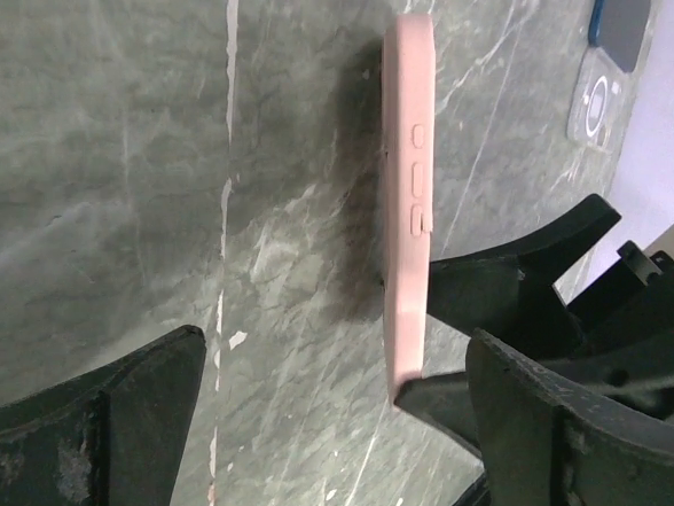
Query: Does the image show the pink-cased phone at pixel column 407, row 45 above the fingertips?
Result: Yes.
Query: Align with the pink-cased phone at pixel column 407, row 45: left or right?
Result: Right.
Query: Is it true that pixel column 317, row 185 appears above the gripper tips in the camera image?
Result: Yes.
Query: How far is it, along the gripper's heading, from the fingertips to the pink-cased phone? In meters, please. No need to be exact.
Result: Approximately 0.07 m.
